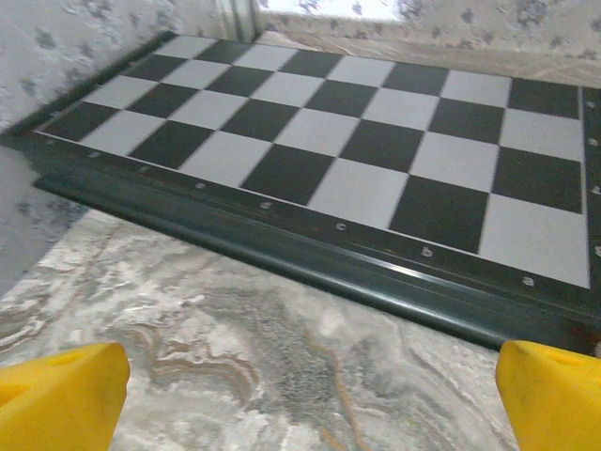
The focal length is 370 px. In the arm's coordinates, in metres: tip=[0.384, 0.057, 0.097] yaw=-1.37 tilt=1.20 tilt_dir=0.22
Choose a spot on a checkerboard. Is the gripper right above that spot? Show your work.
Checkerboard: at (457, 162)
Where the gripper would land: (318, 442)
Error right in the image ~ 0.076 m
Error up in the image ~ 0.119 m
Image right, in the arm's axes = (cos(yaw), sin(yaw)) = (cos(-1.37), sin(-1.37)) = (0.199, -0.980)
Image up, in the arm's axes = (-sin(yaw), cos(yaw)) = (0.980, 0.199)
Move = error right * image right + error up * image up = 0.076 * (0.199, -0.980) + 0.119 * (0.980, 0.199) = (0.132, -0.051) m
New position = tip + move = (0.384, 0.057) + (0.132, -0.051) = (0.516, 0.006) m
Length of the move = sqrt(0.132**2 + (-0.051)**2) = 0.142 m
Lined up (within 0.02 m)? 0.142 >= 0.02, so no
